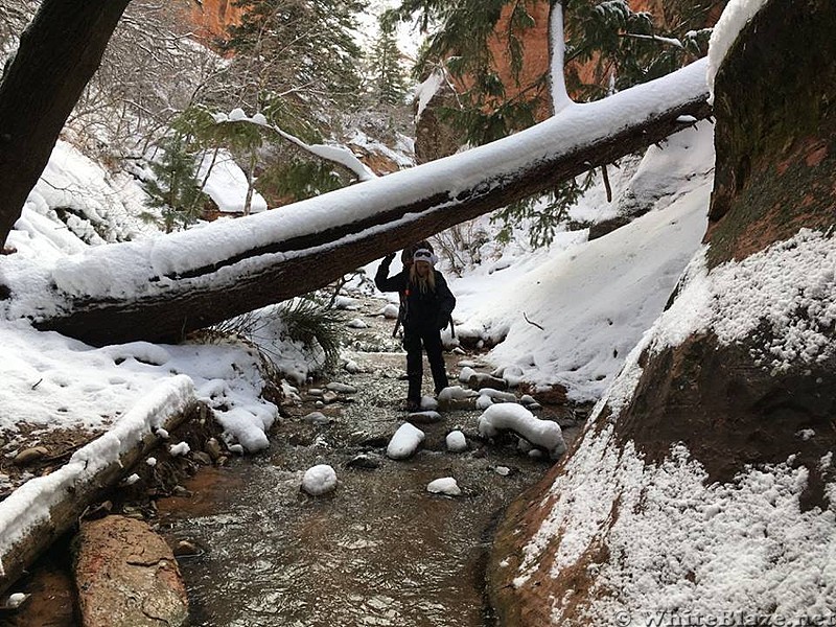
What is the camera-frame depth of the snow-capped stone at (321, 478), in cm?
331.1
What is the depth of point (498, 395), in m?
5.363
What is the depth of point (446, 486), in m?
3.352
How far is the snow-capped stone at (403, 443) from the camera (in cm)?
402.0
